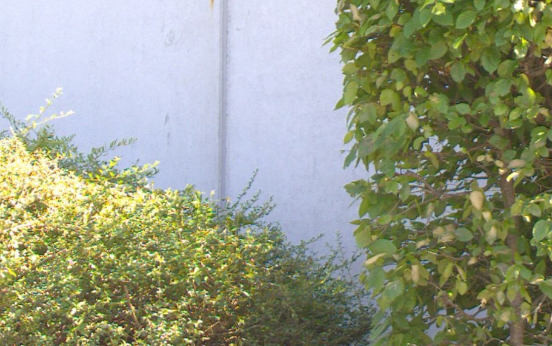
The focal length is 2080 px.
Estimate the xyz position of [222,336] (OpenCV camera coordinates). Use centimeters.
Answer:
(-15, 46, 588)

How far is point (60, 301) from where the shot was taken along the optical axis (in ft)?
18.0

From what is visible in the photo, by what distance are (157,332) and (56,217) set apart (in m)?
0.48

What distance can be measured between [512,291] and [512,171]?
0.93 feet

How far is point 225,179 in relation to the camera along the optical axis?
25.7 feet

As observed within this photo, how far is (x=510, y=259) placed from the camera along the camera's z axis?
4.91m

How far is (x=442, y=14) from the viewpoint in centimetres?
483

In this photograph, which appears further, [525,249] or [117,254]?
[117,254]

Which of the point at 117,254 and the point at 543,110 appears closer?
the point at 543,110

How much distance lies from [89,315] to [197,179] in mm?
2541

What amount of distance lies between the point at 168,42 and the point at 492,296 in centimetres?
309

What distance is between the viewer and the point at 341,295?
23.1 feet

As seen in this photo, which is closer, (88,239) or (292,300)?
(88,239)

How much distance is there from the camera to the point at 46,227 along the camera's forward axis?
19.2 feet

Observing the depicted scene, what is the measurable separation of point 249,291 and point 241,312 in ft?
0.30

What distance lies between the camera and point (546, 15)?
4.84m

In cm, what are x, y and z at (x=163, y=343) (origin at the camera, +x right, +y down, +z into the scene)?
(-30, 45, 554)

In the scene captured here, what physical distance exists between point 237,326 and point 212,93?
2.18 m

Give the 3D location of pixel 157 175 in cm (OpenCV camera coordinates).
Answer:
(-46, 1, 802)

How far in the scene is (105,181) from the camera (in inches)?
276

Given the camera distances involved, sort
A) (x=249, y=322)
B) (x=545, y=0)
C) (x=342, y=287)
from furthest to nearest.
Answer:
1. (x=342, y=287)
2. (x=249, y=322)
3. (x=545, y=0)

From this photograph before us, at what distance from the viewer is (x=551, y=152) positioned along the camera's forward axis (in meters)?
5.27

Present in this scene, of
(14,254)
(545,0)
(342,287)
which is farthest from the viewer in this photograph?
(342,287)
